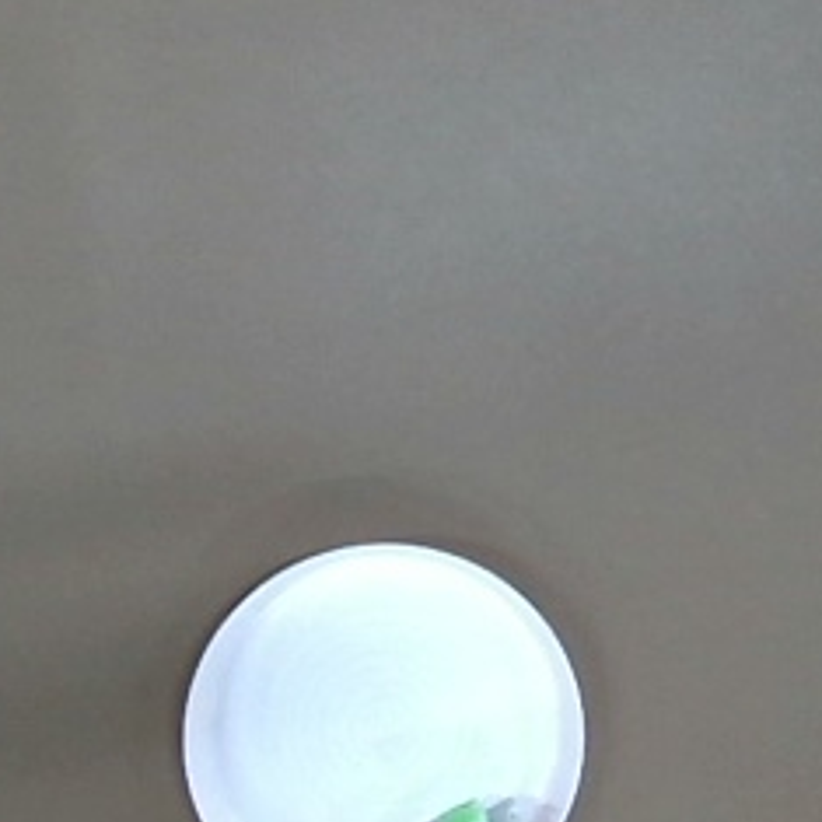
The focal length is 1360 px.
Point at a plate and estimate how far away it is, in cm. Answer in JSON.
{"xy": [379, 690], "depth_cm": 63.0}
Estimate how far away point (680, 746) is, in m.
0.644
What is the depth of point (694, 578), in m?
0.639
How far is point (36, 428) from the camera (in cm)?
62.2
